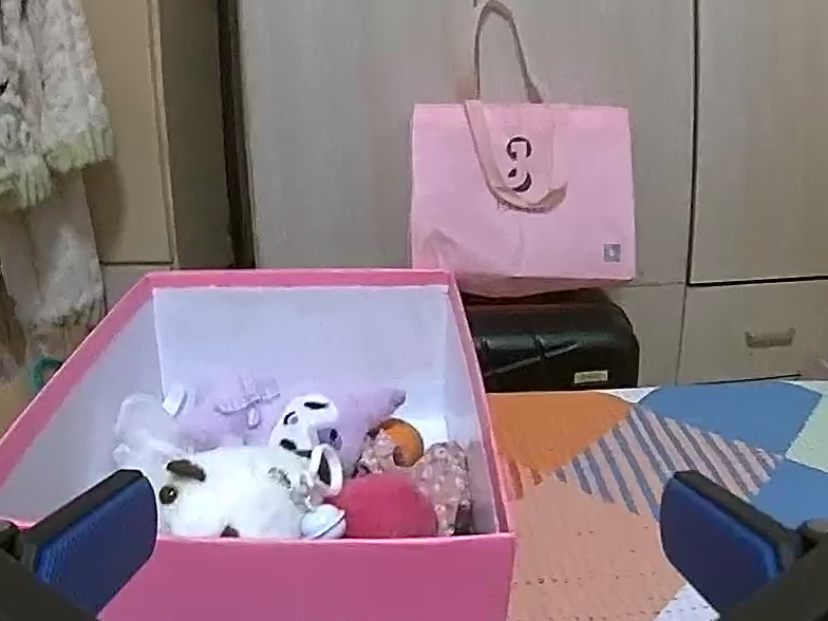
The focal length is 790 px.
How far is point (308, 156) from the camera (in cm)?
118.9
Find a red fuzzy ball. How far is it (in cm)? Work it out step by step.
Pixel: (381, 502)
Opposite edges: (336, 505), (430, 505)
Apparent size = 430 - 336 = 94 px
Actual size ≈ 4.2 cm
Depth = focal length * actual size / apparent size = 790 * 4.2 / 94 = 35.3 cm
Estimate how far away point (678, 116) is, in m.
1.180
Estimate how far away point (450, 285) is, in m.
0.496
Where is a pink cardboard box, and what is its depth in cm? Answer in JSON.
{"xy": [246, 617], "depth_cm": 25.7}
